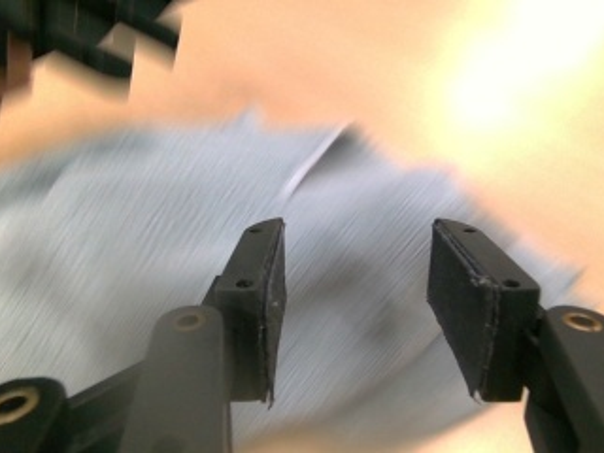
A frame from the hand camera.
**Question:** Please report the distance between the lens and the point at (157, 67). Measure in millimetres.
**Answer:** 423 mm

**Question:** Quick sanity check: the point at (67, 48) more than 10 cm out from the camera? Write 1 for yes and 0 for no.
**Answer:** 1

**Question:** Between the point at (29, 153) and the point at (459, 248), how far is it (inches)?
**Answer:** 15.5 in

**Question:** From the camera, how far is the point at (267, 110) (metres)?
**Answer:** 0.342 m

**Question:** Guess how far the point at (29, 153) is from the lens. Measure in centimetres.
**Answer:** 36.5 cm

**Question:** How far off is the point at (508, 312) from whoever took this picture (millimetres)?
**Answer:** 70 mm

